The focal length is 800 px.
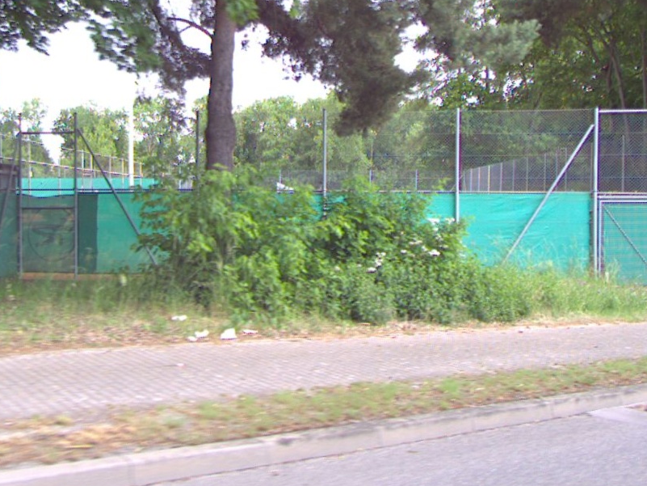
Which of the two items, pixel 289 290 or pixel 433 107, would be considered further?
pixel 433 107

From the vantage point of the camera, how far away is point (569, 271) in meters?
17.2

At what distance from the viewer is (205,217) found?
11230 millimetres

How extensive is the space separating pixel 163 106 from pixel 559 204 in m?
10.5

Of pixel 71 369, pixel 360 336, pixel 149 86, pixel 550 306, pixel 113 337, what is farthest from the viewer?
pixel 550 306

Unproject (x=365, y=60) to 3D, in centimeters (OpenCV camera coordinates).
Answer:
(63, -282, 1304)

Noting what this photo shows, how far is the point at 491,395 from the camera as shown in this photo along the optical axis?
702cm

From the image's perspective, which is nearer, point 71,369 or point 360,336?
point 71,369

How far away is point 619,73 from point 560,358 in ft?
89.7

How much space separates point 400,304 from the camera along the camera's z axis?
38.4 ft

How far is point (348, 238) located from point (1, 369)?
20.0 feet

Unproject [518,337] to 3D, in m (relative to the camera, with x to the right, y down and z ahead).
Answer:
(2.33, 1.11, 10.29)

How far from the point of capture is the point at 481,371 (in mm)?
7873

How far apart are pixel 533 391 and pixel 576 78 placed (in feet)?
123

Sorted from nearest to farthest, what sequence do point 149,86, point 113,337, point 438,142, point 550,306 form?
point 113,337
point 149,86
point 550,306
point 438,142

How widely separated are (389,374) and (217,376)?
163 cm

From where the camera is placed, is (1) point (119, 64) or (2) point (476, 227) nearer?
(1) point (119, 64)

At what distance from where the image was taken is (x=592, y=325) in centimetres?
1192

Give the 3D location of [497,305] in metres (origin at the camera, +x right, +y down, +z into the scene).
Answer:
(2.50, 0.88, 12.38)

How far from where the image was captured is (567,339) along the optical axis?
10.5 m

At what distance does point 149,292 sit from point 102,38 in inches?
163

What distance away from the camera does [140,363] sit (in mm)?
7198

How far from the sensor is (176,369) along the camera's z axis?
7064 mm
